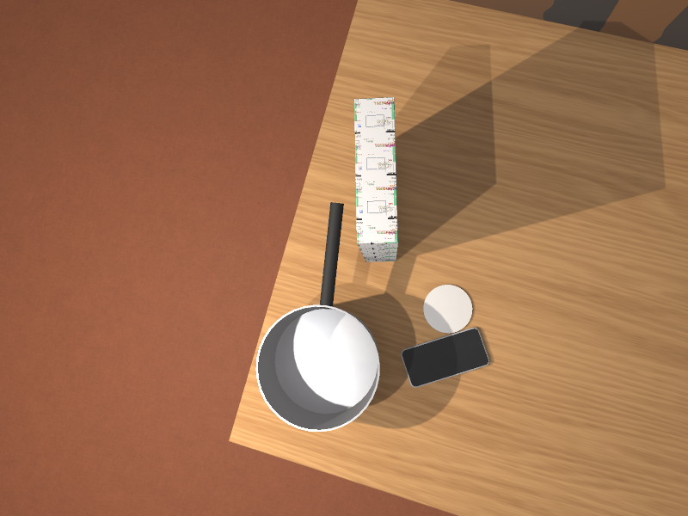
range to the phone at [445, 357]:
90.6 centimeters.
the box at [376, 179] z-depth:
68.7 centimeters.
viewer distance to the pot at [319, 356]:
93.0 centimeters.
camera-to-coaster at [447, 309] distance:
91.8 centimeters.
